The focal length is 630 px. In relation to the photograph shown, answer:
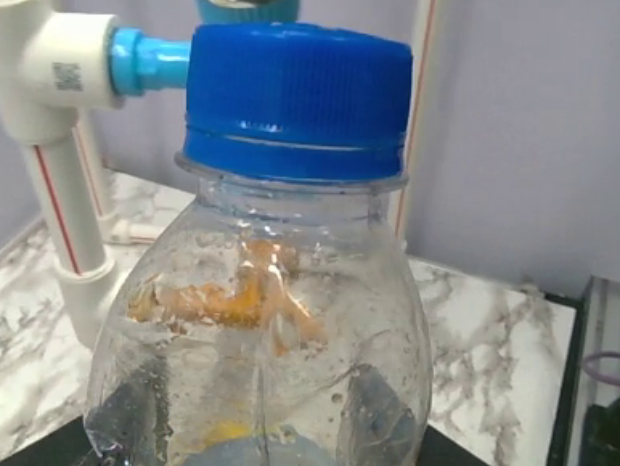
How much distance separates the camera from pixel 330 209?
0.264 ft

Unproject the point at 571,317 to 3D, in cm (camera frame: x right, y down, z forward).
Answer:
(32.1, 10.5, 77.8)

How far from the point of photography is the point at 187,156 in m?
0.08

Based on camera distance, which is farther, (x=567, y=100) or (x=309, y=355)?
(x=567, y=100)

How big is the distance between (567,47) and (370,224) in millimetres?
670

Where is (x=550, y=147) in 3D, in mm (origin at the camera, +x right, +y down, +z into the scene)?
(275, -97, 743)

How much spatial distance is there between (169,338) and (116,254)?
2.579ft

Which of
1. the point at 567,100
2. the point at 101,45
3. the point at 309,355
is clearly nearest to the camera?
the point at 309,355

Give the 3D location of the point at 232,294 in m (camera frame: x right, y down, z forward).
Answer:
(-0.010, 0.008, 0.079)

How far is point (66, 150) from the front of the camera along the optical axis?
0.29m

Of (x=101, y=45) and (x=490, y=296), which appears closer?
(x=101, y=45)

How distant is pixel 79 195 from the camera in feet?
1.02

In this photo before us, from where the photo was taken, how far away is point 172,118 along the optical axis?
3.079 feet

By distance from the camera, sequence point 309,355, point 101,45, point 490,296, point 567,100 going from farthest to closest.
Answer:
point 490,296 → point 567,100 → point 101,45 → point 309,355

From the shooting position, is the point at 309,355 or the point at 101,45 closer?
the point at 309,355

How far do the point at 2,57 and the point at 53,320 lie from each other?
551 millimetres

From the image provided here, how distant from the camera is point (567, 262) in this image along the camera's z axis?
0.82 metres

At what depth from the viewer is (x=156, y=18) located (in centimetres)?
84.1

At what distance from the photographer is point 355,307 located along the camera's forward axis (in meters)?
0.08

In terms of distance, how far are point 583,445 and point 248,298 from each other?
657mm

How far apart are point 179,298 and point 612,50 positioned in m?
0.69

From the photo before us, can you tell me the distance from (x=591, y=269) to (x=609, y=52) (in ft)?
0.92

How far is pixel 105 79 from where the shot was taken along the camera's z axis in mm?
257
